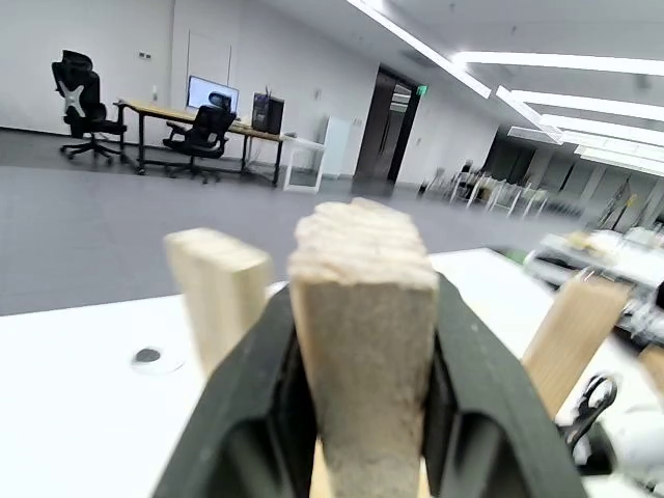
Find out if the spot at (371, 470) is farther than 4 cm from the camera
Yes.

